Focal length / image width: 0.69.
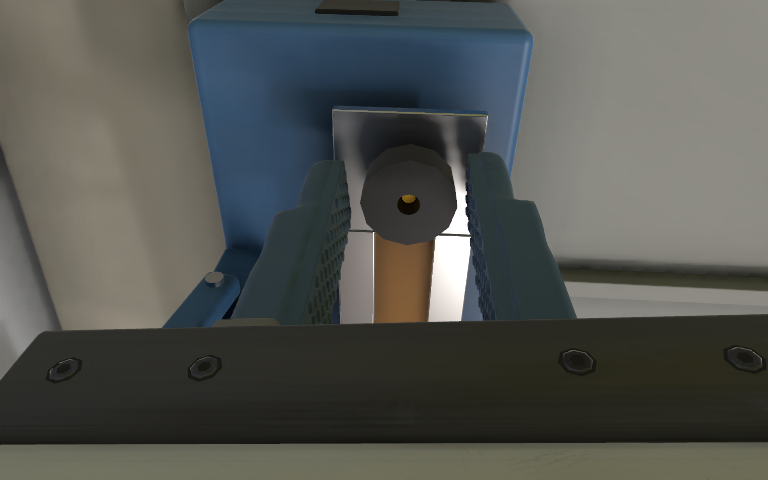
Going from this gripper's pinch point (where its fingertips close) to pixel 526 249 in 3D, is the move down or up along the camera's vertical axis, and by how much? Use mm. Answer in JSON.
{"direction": "down", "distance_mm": 19}

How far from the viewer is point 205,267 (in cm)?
29.6

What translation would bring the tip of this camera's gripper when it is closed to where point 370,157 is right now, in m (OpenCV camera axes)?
(-0.011, -0.009, 0.001)

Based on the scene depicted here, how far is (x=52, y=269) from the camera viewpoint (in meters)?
0.302

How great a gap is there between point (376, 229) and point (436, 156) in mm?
28

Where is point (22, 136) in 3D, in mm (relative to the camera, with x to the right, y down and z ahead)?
(-174, -50, 257)

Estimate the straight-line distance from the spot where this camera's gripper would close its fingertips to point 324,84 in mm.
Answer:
45

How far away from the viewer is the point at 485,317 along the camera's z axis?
111 mm

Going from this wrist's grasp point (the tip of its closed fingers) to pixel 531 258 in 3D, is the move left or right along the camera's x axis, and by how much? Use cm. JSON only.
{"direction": "right", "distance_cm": 2.3}

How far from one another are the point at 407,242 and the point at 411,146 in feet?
0.094

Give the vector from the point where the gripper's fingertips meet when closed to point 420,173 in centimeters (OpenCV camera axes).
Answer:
(0.3, -0.2, -1.6)

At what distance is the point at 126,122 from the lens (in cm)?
25.0

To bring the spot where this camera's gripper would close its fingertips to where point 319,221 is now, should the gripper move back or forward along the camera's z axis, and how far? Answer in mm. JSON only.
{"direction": "back", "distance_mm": 33}

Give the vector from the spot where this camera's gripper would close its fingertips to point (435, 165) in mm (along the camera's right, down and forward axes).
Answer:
(7, -4, -16)

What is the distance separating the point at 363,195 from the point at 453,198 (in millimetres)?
26

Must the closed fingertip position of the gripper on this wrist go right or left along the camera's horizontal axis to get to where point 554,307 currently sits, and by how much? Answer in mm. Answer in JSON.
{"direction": "right", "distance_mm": 24}

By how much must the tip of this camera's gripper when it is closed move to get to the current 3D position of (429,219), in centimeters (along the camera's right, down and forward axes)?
(0.6, 1.1, -0.8)

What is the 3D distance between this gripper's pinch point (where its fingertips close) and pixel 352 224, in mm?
26

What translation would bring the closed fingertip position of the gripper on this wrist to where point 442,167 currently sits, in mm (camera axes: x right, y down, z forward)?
(10, -4, -12)

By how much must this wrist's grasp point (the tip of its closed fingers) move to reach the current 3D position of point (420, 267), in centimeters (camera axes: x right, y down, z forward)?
(0.6, 2.7, 2.9)
